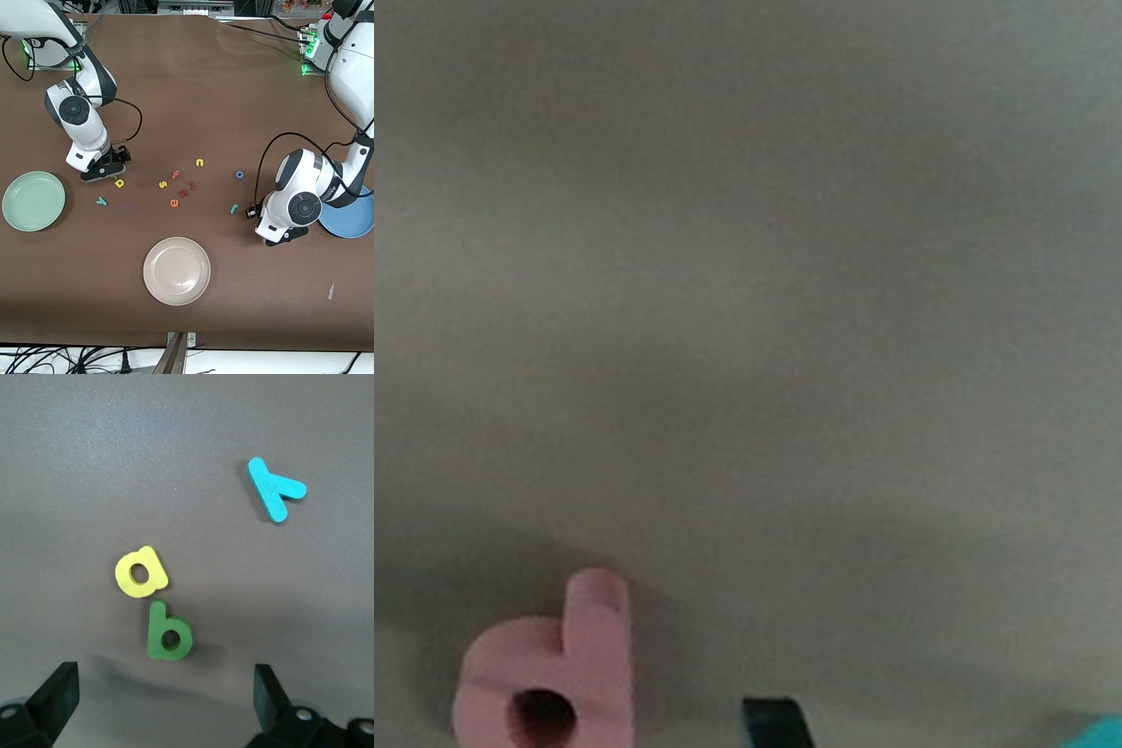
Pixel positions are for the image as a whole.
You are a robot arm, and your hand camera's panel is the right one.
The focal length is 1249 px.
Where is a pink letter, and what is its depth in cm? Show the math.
Location: (552, 685)
Edges: (457, 684), (631, 678)
Size in pixels = sqrt((631 - 457)**2 + (684 - 678)**2) = 174 px
True size ~ 2.4 cm
Depth = focal length * true size / size in pixels = 1249 * 2.4 / 174 = 17.2 cm
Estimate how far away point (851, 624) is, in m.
0.17
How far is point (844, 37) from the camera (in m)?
0.14
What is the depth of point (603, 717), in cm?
17.4
